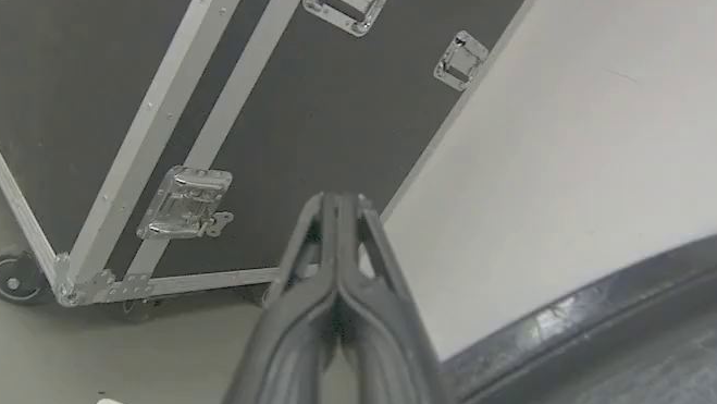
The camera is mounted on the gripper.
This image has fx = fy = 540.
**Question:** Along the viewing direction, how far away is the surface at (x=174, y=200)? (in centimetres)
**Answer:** 79.2 centimeters

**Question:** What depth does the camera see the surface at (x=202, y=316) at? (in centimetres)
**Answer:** 116.9 centimeters

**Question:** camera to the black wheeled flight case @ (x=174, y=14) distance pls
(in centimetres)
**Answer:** 68.7 centimeters

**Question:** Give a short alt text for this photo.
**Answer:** Gripper near a wheeled flight case

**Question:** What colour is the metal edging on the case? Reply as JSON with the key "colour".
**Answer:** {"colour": "silver"}

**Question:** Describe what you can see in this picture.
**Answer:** My closed gripper points toward a dark, wheeled case with metal edges and latches, which stands beside a plain white surface, with a dark curved edge at the lower right.

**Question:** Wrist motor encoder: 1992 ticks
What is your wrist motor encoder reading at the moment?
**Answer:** 1992 ticks

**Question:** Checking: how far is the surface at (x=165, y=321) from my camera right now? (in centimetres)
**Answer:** 108.7 centimeters

